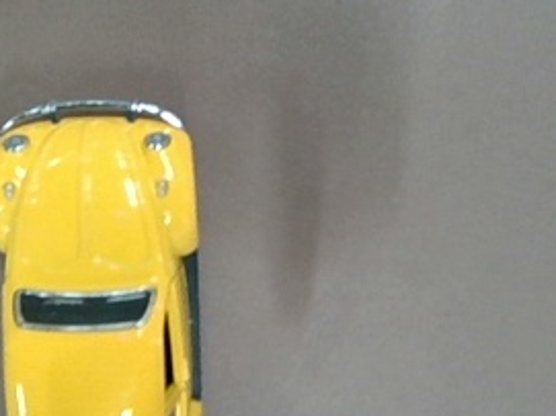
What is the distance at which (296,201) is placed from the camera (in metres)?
0.189

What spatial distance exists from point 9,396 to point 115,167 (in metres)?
0.053

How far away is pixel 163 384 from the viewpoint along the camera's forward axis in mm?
165

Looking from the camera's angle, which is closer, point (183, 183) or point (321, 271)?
point (183, 183)

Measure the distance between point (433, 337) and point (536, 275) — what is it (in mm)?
28

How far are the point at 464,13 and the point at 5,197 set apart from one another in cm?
10.9

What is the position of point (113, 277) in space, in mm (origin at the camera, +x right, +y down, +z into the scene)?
(-34, 14, 161)

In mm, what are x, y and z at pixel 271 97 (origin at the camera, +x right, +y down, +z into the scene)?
(-2, -25, 184)

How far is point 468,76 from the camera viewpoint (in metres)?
0.187

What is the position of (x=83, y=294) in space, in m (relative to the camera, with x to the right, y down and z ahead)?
(-0.040, 0.018, 0.160)

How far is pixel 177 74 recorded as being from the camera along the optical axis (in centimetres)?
18.1

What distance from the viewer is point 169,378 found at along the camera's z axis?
0.568 feet

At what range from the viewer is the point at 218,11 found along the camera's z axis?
0.179m

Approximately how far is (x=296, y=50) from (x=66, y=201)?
0.205 ft

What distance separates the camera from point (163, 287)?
0.540ft

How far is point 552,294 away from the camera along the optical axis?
0.651ft

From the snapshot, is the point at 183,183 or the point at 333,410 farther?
the point at 333,410

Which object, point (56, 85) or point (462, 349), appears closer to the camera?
point (56, 85)

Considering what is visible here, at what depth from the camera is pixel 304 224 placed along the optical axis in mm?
190

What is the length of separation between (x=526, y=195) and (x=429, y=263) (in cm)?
2.7
